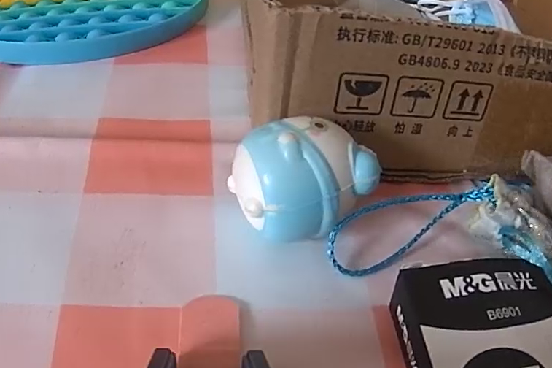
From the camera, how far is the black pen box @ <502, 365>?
Roughly 15 cm
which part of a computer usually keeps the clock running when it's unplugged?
the small CMOS battery on the motherboard
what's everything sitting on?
a red and white checked cloth
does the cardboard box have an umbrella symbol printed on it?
yes, it does
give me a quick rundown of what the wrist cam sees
A round light-blue and white toy lies on its side in the middle, in front of a cardboard box with Chinese printing. A rainbow bubble-popping toy is at the top left, and a black M&G box sits at the lower right near a blue cord loop. The tips of the gripper show at the bottom edge, by a flat pinkish strip.
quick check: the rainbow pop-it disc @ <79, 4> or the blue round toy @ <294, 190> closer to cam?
The blue round toy
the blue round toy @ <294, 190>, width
Roughly 5 cm
